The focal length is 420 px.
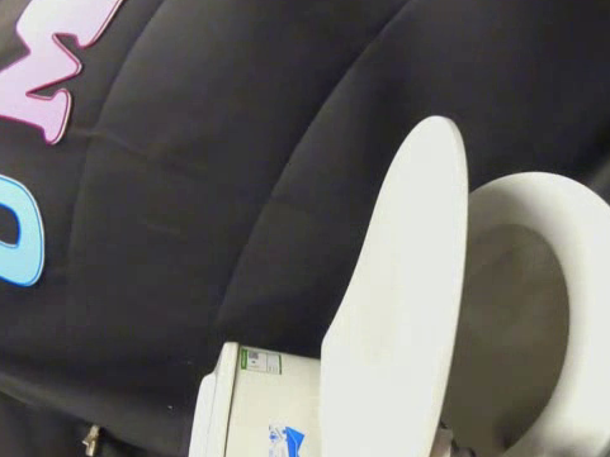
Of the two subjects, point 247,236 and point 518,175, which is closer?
point 518,175

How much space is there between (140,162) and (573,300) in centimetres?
71.1

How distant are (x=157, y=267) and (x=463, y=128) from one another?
2.099ft

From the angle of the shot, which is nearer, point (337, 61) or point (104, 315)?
point (337, 61)

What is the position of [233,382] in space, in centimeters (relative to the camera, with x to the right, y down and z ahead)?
(-11.1, 23.2, 53.9)

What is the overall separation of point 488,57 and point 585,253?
49.4cm

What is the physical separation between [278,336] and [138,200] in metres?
0.443

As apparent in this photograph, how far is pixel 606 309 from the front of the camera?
7.88 inches

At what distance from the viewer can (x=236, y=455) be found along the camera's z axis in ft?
1.452

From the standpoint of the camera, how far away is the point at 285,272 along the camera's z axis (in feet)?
2.645

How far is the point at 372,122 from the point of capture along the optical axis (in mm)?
658

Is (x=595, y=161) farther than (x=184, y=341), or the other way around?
(x=184, y=341)

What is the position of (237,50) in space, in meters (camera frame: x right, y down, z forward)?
(-0.135, -0.327, 0.609)

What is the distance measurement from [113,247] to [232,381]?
441mm

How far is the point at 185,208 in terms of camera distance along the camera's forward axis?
75.2 cm

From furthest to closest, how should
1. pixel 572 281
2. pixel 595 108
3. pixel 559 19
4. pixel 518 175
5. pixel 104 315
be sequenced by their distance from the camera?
pixel 104 315 > pixel 595 108 > pixel 559 19 > pixel 518 175 > pixel 572 281

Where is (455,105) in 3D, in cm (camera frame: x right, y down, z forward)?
(22.6, -24.1, 63.1)

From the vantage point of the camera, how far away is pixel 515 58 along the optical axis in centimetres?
57.5

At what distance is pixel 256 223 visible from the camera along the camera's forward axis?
75.9cm

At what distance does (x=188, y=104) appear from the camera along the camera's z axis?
658mm

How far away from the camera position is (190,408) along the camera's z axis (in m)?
1.025

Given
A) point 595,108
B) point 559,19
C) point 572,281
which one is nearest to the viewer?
point 572,281

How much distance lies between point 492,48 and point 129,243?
752 millimetres
